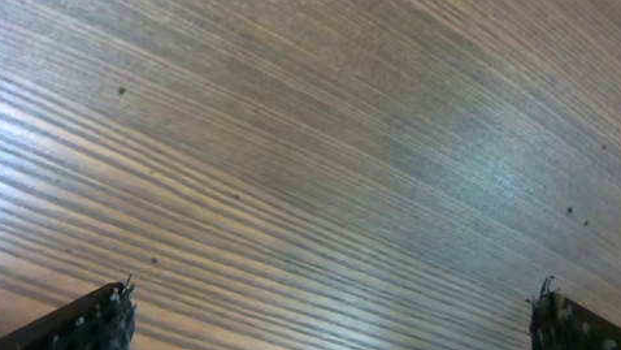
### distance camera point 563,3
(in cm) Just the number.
21.7

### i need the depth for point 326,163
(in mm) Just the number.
236

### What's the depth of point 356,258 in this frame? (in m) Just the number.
0.264

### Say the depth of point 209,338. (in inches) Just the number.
10.8

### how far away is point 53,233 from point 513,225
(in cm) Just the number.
27.3

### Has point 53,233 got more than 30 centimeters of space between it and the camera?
no

